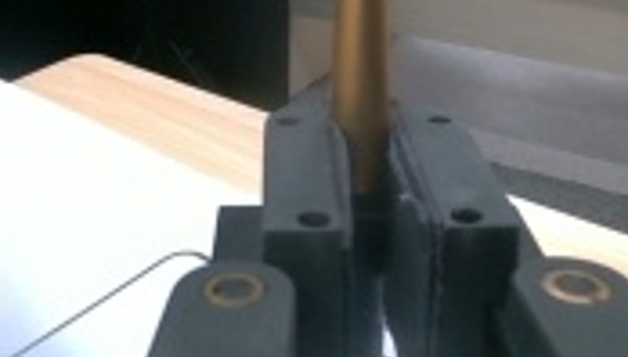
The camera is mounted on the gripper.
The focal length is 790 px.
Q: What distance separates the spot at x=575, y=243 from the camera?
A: Looks like 39 cm.
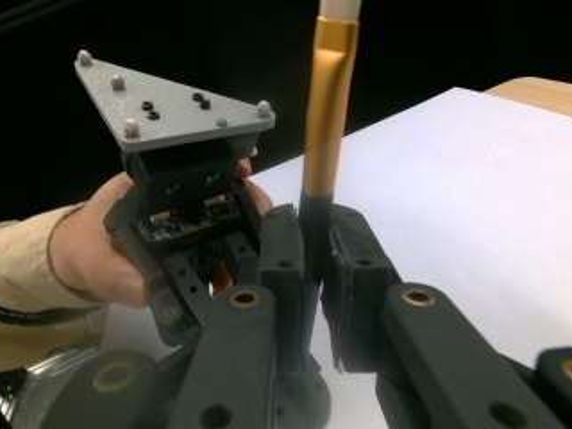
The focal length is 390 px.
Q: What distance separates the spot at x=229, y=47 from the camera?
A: Looks like 106 cm.
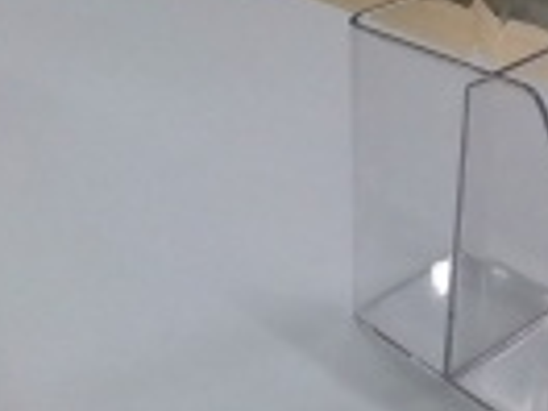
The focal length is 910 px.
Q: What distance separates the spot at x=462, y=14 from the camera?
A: Looks like 27 cm.
